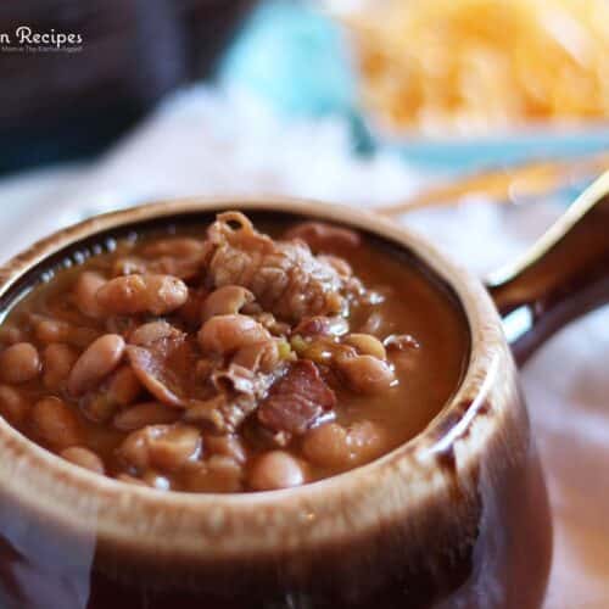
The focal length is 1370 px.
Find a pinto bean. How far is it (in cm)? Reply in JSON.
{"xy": [143, 295], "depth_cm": 25.9}
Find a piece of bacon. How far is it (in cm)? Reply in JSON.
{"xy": [296, 400], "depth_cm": 24.3}
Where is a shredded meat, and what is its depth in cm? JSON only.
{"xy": [272, 271], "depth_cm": 26.6}
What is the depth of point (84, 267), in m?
0.288
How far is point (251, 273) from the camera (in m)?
0.266
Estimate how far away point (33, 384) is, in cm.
25.4
